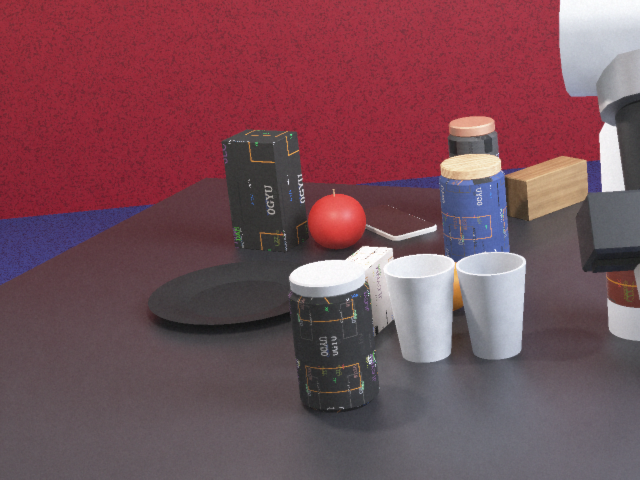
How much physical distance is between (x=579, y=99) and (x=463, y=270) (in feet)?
11.83

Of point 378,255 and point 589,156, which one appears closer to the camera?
point 378,255

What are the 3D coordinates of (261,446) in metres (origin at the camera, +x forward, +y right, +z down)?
(1.530, -0.060, 0.212)

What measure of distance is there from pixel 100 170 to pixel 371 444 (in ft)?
12.75

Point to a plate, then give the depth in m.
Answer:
[226, 293], 1.977 m

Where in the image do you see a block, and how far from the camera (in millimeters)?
[546,187], 2157 millimeters

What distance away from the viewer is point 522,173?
216.7 centimetres

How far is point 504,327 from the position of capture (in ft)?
5.46

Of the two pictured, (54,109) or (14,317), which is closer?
(14,317)

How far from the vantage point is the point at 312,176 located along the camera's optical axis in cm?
527.8

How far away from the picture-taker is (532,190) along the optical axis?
2140mm

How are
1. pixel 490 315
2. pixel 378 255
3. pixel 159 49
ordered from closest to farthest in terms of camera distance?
pixel 490 315 → pixel 378 255 → pixel 159 49

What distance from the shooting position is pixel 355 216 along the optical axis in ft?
6.84

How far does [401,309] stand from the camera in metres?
1.68

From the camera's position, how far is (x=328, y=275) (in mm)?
1569

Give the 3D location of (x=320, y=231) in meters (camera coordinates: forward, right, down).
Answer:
(2.086, 0.001, -0.012)

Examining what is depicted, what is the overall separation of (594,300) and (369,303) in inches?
14.72

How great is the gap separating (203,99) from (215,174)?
27.3cm

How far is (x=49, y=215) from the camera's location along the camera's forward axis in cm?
531.8
